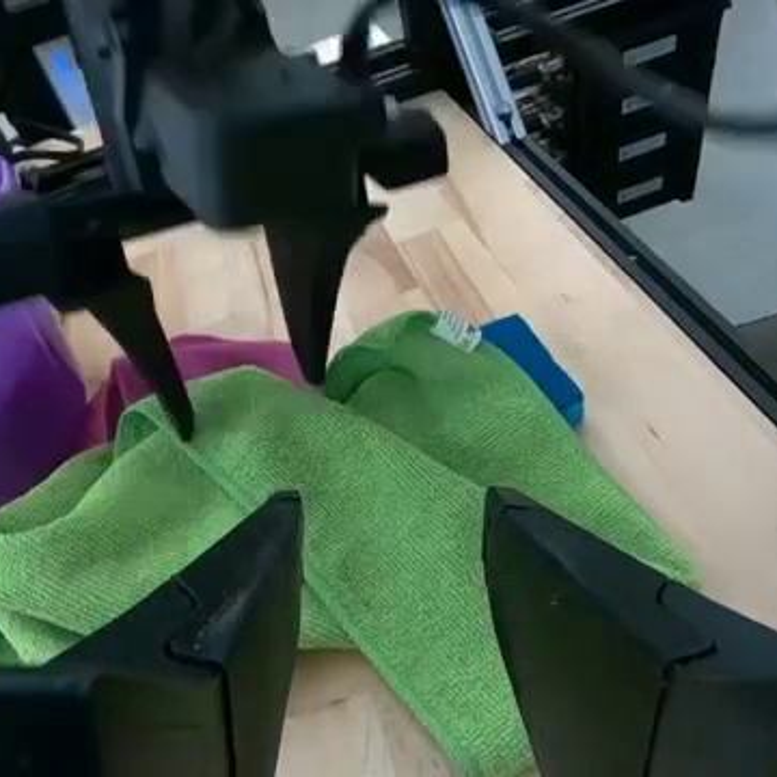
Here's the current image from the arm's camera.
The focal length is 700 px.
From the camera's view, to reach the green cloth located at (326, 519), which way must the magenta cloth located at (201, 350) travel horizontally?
right

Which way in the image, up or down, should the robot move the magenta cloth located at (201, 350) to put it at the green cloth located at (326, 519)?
down

